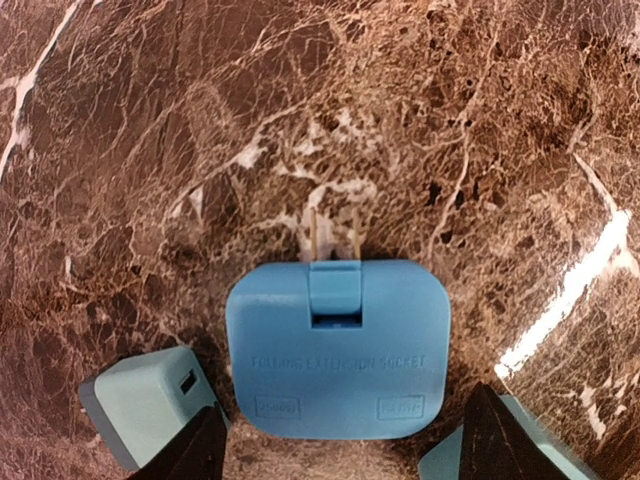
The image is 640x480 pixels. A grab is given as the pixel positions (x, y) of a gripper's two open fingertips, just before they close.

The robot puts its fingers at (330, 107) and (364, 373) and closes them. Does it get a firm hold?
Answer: No

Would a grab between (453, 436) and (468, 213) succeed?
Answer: No

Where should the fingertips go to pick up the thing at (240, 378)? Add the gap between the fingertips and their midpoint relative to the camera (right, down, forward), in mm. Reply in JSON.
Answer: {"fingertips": [[211, 340], [469, 341]], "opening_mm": 86, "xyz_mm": [9, 33, 105]}

